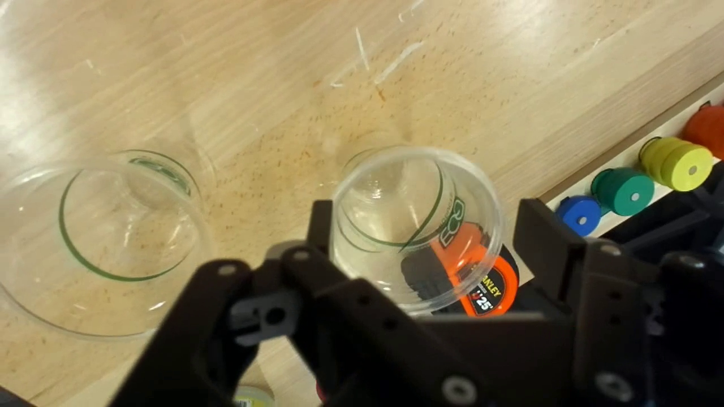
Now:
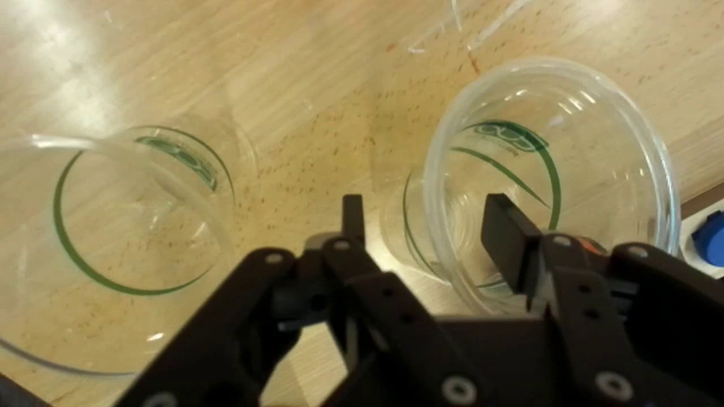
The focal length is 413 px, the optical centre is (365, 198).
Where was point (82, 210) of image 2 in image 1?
[64, 221]
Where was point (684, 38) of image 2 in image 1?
[528, 73]
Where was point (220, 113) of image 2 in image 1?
[183, 137]
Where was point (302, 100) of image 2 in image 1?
[250, 124]
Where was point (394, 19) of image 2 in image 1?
[318, 62]
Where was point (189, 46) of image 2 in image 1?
[157, 85]
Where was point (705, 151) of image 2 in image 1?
[554, 152]
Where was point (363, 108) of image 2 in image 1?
[299, 129]
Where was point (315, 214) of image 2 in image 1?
[265, 215]
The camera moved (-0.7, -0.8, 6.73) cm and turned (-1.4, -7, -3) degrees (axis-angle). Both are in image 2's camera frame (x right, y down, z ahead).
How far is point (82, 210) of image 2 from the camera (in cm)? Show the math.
Same point in image 1: (64, 221)
Lens distortion: small
Corrected for the turn = (64, 221) rotated by (1.4, 7, 3) degrees = (135, 196)
Shift in x = 135 − 82 = 53 px
Pixels from centre = 135 − 365 = -230 px
Depth = (focal length × move right − pixels from centre × move ahead) ÷ shift = (413 × (-0.7) − (-230) × 6.73) ÷ 53 = (-289.1 − (-1547.9)) ÷ 53 = 1258.8 ÷ 53 = 23.8 cm
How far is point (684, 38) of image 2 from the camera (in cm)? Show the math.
Same point in image 1: (528, 73)
Lens distortion: small
Corrected for the turn = (528, 73) rotated by (1.4, 7, 3) degrees = (598, 65)
Shift in x = 598 − 684 = -86 px
Pixels from centre = 598 − 365 = 233 px
Depth = (focal length × move right − pixels from centre × move ahead) ÷ shift = (413 × (-0.7) − 233 × 6.73) ÷ (-86) = (-289.1 − 1568.09) ÷ (-86) = -1857.19 ÷ (-86) = 21.6 cm
